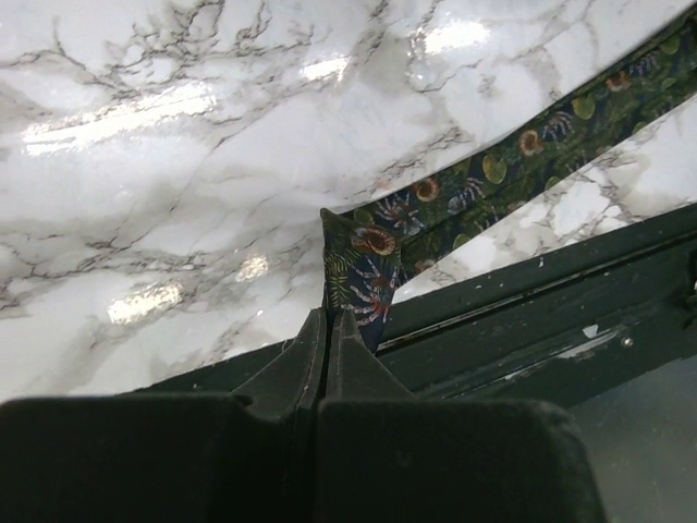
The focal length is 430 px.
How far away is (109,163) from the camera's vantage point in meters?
0.26

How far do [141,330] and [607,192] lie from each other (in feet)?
1.26

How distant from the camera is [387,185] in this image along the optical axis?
0.31 metres

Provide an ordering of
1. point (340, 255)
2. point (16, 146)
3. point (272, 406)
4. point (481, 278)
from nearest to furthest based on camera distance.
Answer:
point (272, 406) < point (340, 255) < point (16, 146) < point (481, 278)

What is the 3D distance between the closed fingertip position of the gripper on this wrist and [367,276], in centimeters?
2.6

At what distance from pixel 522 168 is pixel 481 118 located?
50 mm

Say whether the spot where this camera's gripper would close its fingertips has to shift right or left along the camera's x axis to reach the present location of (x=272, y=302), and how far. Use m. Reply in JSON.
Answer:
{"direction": "left", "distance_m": 0.050}

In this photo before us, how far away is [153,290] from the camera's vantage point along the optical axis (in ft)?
0.92

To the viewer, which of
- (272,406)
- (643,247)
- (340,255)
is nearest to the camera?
(272,406)

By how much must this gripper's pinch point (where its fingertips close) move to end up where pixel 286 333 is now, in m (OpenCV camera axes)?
(-0.041, 0.031, 0.165)

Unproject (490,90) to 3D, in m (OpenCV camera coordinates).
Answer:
(0.102, -0.129, 0.312)

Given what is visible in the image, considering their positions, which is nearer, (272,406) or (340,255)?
(272,406)

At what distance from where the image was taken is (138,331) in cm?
28.5

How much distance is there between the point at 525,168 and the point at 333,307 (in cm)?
24.6

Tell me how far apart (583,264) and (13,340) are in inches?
17.18

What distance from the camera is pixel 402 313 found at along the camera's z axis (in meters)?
0.34

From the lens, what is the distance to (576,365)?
0.40 m

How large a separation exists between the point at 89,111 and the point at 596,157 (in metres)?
0.37

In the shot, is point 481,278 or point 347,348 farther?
point 481,278

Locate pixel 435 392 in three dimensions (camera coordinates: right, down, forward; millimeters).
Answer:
(71, 108, 364)

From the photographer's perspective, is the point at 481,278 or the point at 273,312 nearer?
the point at 273,312

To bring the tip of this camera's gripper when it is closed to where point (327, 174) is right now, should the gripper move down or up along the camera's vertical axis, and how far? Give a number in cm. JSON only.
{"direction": "up", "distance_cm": 8.2}

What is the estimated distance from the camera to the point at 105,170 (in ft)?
0.84

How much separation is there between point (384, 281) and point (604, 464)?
0.42 m

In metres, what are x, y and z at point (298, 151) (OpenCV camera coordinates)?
(-0.035, -0.077, 0.285)

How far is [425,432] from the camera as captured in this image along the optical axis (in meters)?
0.03

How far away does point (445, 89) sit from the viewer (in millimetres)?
303
